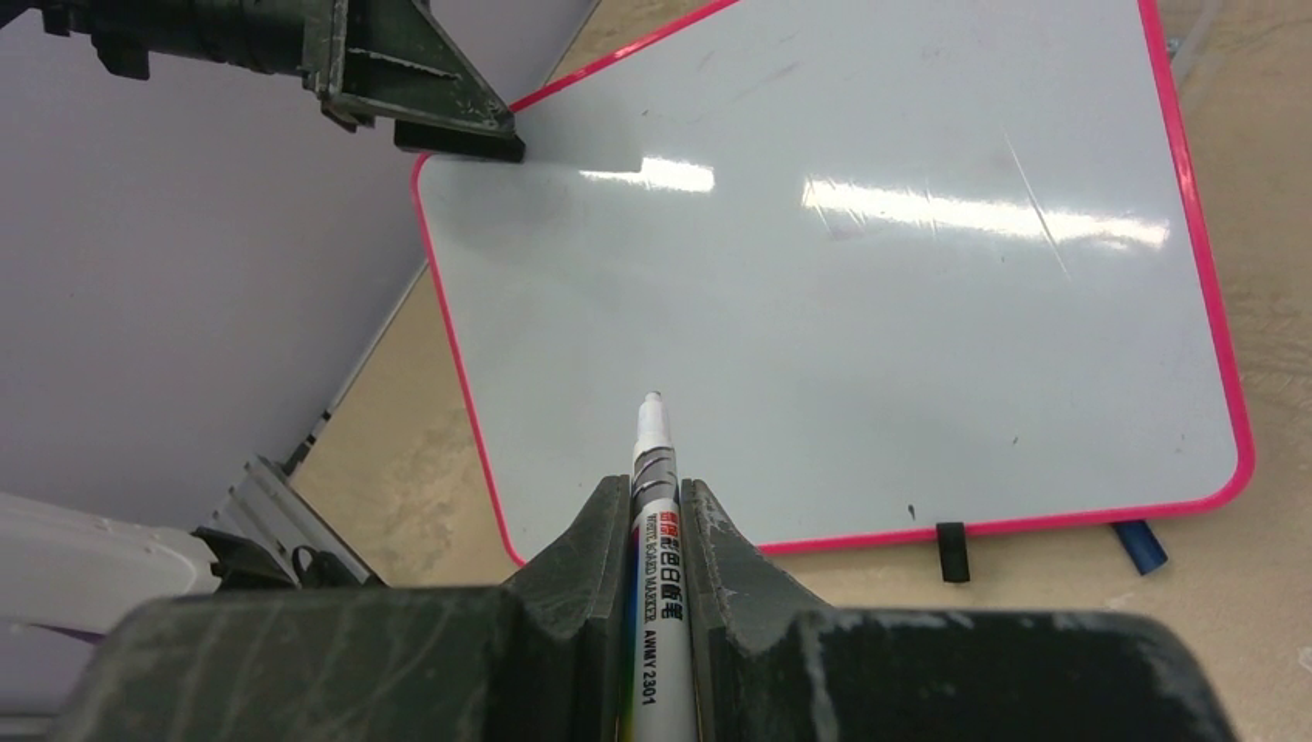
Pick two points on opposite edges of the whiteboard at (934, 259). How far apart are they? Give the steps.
Real size ≈ 41.6 cm
Opposite edges: (445, 307), (1204, 233)
Apparent size = √((1204 - 445)² + (307 - 233)²) = 763 px
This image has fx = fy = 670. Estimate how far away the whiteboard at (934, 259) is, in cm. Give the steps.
Depth = focal length × real size / apparent size = 670 × 41.6 / 763 = 36.5 cm
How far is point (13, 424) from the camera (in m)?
0.567
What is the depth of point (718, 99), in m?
0.357
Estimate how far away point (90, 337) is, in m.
0.588
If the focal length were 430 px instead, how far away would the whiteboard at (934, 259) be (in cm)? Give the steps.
Depth = focal length × real size / apparent size = 430 × 41.6 / 763 = 23.4 cm
